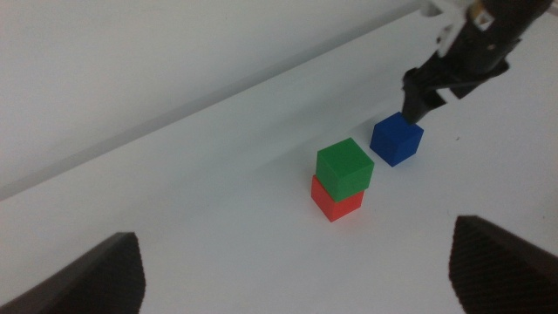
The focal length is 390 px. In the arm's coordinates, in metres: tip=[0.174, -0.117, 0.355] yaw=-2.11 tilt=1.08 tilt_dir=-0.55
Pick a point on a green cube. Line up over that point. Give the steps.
Green cube: pixel (343, 165)
Spot straight below the gripper: below the picture
Error right in the picture ≈ 0.073 m
Error up in the picture ≈ 0.232 m
Picture right, in the arm's axes = (cos(yaw), sin(yaw)) = (cos(-2.11), sin(-2.11)) = (-0.513, -0.858)
Picture up, in the arm's axes = (-sin(yaw), cos(yaw)) = (0.858, -0.513)
Move = error right × picture right + error up × picture up = 0.073 × (-0.513, -0.858) + 0.232 × (0.858, -0.513) = (0.162, -0.182) m
Target = tip + move = (0.174, -0.117) + (0.162, -0.182) = (0.336, -0.299) m
Distance to move = √(0.162² + (-0.182)²) = 0.244 m
Already lined up (within 0.02 m)? 0.244 ≥ 0.02, so no
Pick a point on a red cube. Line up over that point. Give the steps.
Red cube: pixel (336, 209)
Spot straight below the gripper: below the picture
Error right in the picture ≈ 0.069 m
Error up in the picture ≈ 0.217 m
Picture right, in the arm's axes = (cos(yaw), sin(yaw)) = (cos(-2.11), sin(-2.11)) = (-0.513, -0.858)
Picture up, in the arm's axes = (-sin(yaw), cos(yaw)) = (0.858, -0.513)
Move = error right × picture right + error up × picture up = 0.069 × (-0.513, -0.858) + 0.217 × (0.858, -0.513) = (0.151, -0.171) m
Target = tip + move = (0.174, -0.117) + (0.151, -0.171) = (0.325, -0.288) m
Distance to move = √(0.151² + (-0.171)²) = 0.228 m
Already lined up (within 0.02 m)? 0.228 ≥ 0.02, so no
